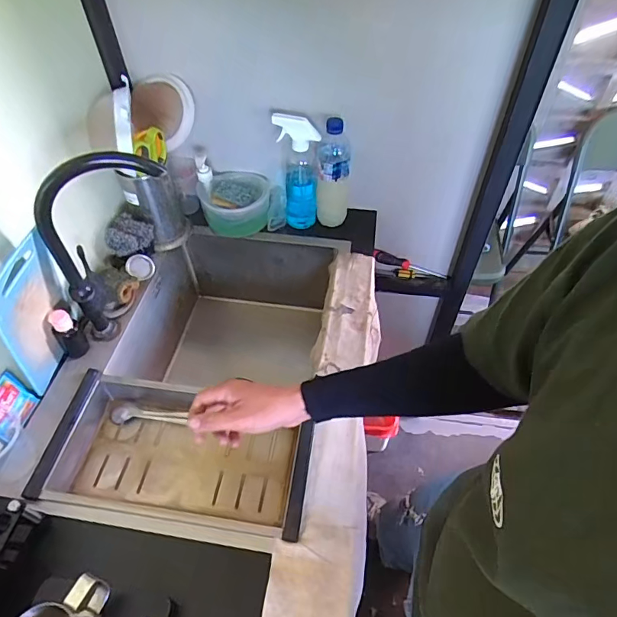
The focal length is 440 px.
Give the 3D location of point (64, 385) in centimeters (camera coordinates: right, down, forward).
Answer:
(-39.5, 12.4, 71.2)

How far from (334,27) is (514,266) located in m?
1.898

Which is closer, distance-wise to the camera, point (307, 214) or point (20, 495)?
point (20, 495)

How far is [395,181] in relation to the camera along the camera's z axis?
1130 millimetres

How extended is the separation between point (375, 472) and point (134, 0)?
4.687 feet

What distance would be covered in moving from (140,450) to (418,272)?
789 mm

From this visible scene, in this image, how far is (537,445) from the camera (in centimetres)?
26.4

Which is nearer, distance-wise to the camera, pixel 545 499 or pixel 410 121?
pixel 545 499

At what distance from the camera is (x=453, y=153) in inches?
43.29

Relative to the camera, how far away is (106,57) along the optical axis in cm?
74.6

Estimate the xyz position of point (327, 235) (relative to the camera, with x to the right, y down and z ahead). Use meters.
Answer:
(0.040, -0.156, 0.940)

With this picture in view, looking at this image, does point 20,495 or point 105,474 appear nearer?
point 20,495

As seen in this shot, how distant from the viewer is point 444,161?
1108mm

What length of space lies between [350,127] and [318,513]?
0.716 m

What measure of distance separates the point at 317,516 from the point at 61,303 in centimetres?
53.3

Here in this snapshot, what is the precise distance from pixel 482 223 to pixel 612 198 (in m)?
1.275

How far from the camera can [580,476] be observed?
0.731 feet

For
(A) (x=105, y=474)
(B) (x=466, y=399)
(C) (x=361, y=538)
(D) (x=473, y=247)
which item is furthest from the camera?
(D) (x=473, y=247)

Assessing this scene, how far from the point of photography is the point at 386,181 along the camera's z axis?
3.686 ft

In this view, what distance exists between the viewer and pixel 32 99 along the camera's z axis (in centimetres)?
76.4

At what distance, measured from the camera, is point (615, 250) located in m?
0.245

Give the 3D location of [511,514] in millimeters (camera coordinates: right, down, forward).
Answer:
(124, 125, 268)

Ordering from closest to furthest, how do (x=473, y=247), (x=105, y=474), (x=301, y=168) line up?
(x=105, y=474)
(x=301, y=168)
(x=473, y=247)
